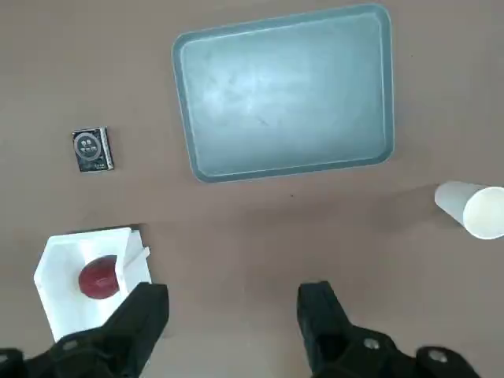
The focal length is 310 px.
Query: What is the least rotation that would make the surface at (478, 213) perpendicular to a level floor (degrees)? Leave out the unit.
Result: 80
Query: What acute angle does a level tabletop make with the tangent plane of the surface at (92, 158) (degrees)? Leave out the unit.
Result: 6
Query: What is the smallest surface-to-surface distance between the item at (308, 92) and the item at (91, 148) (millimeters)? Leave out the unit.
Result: 135
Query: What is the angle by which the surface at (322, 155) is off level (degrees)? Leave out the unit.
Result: 1
